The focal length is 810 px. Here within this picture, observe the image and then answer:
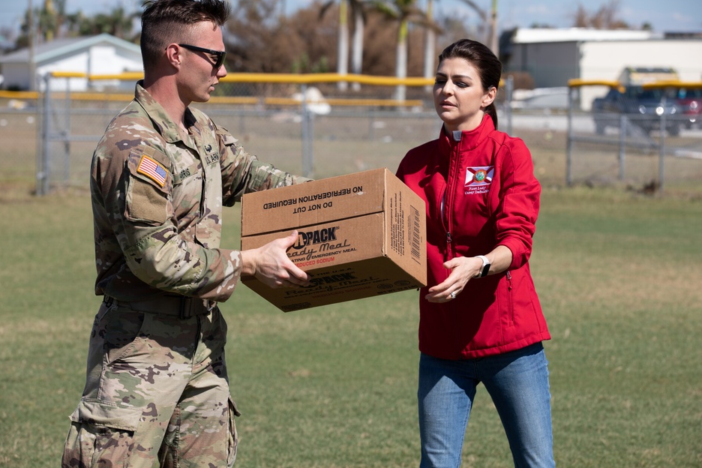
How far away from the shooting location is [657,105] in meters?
29.1

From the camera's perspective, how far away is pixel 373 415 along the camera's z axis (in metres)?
5.57

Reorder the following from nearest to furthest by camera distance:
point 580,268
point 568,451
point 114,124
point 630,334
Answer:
point 114,124
point 568,451
point 630,334
point 580,268

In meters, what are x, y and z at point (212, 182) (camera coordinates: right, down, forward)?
(-0.54, -0.20, 3.18)

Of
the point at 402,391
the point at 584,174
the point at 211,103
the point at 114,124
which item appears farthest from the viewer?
the point at 211,103

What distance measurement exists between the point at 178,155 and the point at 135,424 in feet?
3.24

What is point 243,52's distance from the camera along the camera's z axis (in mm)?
65495

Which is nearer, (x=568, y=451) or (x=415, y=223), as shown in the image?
(x=415, y=223)

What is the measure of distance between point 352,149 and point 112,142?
64.6 ft

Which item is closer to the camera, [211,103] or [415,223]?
[415,223]

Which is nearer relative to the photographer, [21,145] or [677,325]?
[677,325]

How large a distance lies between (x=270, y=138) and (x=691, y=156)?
12114 millimetres

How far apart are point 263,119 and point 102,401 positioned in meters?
26.4

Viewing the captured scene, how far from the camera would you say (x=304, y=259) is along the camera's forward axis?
301 centimetres

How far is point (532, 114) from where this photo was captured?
77.2ft

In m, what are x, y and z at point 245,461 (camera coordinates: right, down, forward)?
(-0.62, 1.35, 4.84)

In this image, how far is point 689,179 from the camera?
786 inches

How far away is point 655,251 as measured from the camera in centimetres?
1168

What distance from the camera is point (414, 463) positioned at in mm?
4844

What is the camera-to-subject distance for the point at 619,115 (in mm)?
18678

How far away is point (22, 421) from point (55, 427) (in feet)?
0.80

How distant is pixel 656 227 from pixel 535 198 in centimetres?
1146

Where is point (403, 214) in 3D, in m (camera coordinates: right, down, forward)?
(0.20, -0.07, 3.09)
